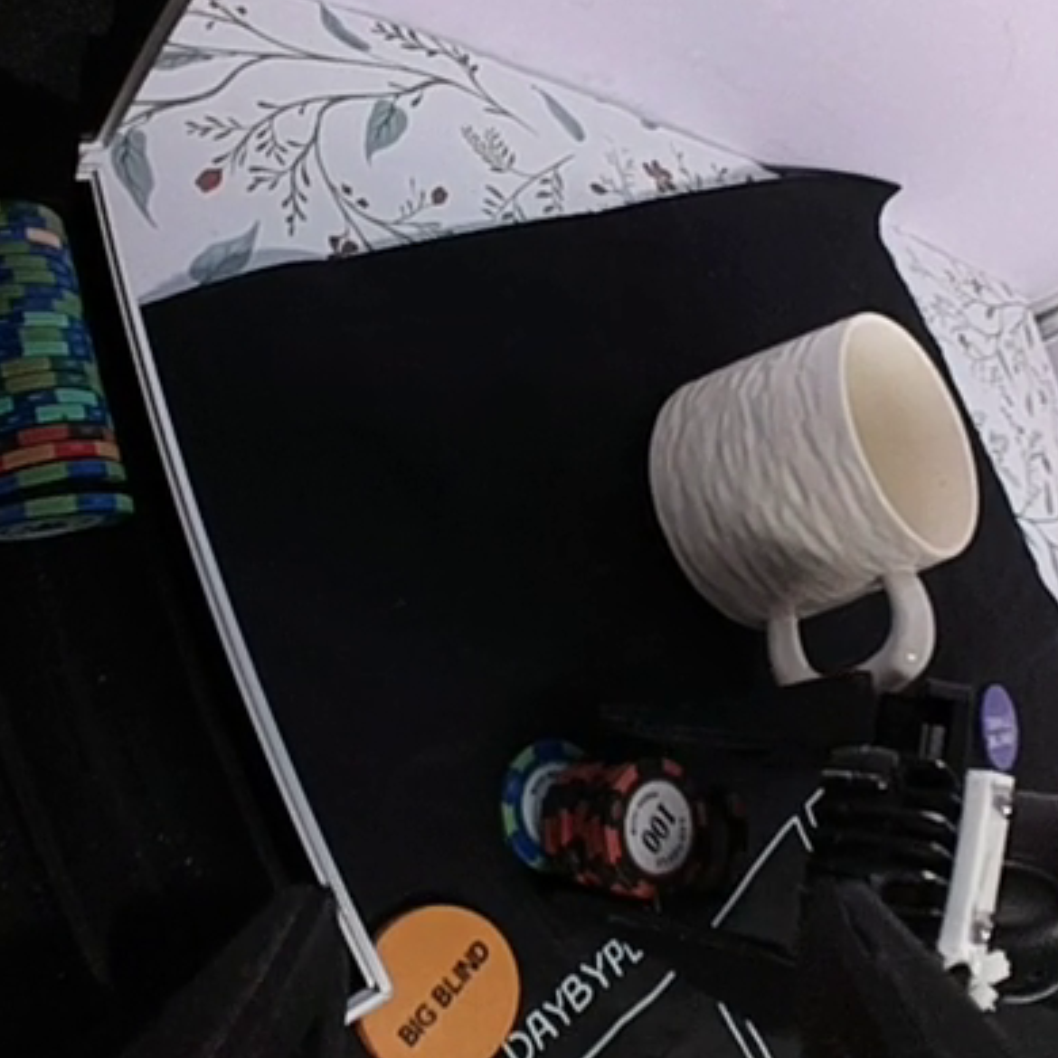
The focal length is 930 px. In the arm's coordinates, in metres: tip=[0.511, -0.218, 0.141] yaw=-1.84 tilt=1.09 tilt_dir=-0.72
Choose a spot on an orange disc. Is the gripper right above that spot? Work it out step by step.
Orange disc: pixel (448, 1015)
Going straight down, the gripper lands at: (212, 893)
Offset right in the image ≈ 0.066 m
Offset up in the image ≈ -0.029 m
Image right, in the arm's axes = (cos(yaw), sin(yaw)) = (cos(-1.84), sin(-1.84)) = (-0.266, -0.964)
Image up, in the arm's axes = (-sin(yaw), cos(yaw)) = (0.964, -0.266)
Move = offset right × image right + offset up × image up = 0.066 × (-0.266, -0.964) + (-0.029) × (0.964, -0.266) = (-0.046, -0.056) m
New position = tip + move = (0.511, -0.218) + (-0.046, -0.056) = (0.465, -0.274) m
Distance to move = √((-0.046)² + (-0.056)²) = 0.072 m
Lined up (within 0.02 m)? 0.072 ≥ 0.02, so no
